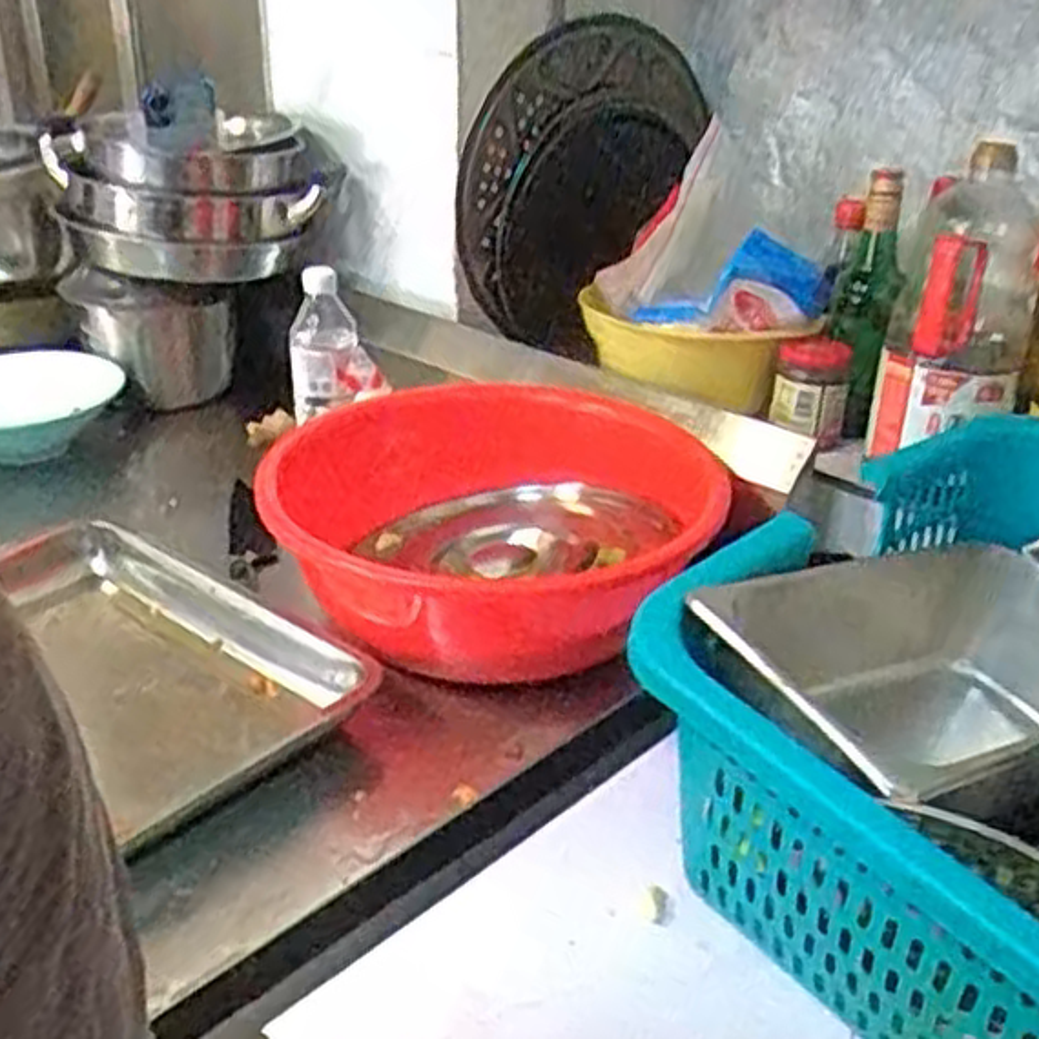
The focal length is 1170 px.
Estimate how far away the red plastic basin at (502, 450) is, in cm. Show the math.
Endpoints: (255, 506), (732, 506)
Physical span ≈ 42.0 cm
Span in pixels = 732 − 255 = 477 px
Distance from the camera = focal length × physical span ÷ span in pixels = 1170 × 42.0 ÷ 477 = 103.0 cm
